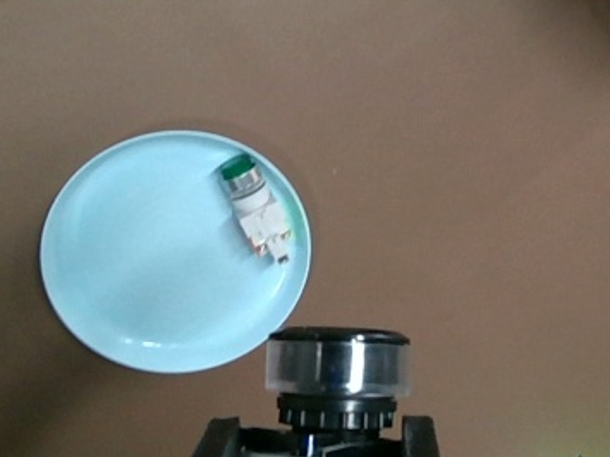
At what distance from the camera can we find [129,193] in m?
0.472

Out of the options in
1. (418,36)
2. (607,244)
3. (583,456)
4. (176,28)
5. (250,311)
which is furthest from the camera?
(583,456)

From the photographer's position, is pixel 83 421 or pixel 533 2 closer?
pixel 533 2

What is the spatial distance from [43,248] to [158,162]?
0.094 metres

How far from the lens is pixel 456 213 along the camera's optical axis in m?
0.528

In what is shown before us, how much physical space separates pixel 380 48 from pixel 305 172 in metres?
0.105

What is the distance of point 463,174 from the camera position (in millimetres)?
517

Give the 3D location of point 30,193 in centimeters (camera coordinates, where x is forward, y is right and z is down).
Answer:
(46.1, -18.3, -2.4)

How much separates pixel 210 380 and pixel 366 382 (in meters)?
0.406

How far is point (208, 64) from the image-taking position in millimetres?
452

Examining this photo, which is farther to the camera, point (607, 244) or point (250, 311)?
point (607, 244)

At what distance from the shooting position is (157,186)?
0.474 metres

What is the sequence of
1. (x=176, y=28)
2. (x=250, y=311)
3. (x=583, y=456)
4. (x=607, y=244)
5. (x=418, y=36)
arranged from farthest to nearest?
(x=583, y=456) > (x=607, y=244) > (x=250, y=311) > (x=418, y=36) > (x=176, y=28)

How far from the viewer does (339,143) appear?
48.9 centimetres

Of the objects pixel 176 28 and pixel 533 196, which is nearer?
pixel 176 28

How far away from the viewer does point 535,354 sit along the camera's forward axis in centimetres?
59.5

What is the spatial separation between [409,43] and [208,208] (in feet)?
0.615

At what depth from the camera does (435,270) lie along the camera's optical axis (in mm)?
543

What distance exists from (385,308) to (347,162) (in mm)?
130

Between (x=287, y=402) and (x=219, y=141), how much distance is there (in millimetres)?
327

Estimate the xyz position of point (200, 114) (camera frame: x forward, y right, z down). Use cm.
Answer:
(46.3, -7.1, -7.9)

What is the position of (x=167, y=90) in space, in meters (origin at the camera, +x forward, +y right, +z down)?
(0.453, -0.092, -0.093)

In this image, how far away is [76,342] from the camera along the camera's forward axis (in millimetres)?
506
